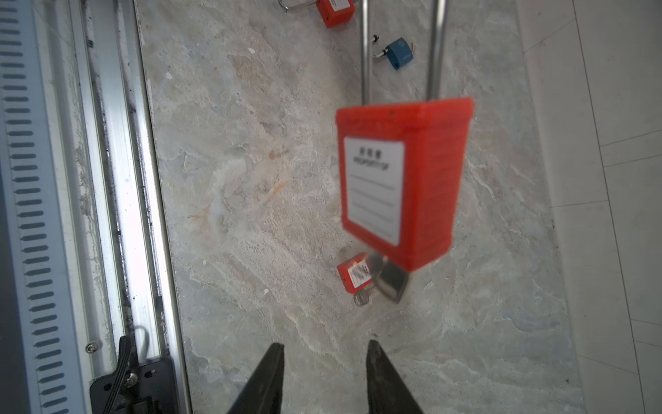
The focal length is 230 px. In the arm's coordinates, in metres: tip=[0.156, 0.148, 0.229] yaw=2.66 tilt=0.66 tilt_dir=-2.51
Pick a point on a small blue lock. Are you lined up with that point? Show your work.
Small blue lock: pixel (399, 53)
Going straight down, the gripper lands at: (260, 285)
Offset right in the image ≈ 0.209 m
Offset up in the image ≈ 0.342 m
Image right, in the arm's axes = (cos(yaw), sin(yaw)) = (cos(2.66), sin(2.66)) = (-0.886, 0.463)
Image up, in the arm's axes = (-sin(yaw), cos(yaw)) = (-0.463, -0.886)
Move = offset right · image right + offset up · image up = 0.209 · (-0.886, 0.463) + 0.342 · (-0.463, -0.886) = (-0.344, -0.206) m
Target = tip + move = (0.156, 0.148) + (-0.344, -0.206) = (-0.188, -0.058) m
Length of the move = √((-0.344)² + (-0.206)²) = 0.401 m
Lined up (within 0.02 m)? 0.401 ≥ 0.02, so no
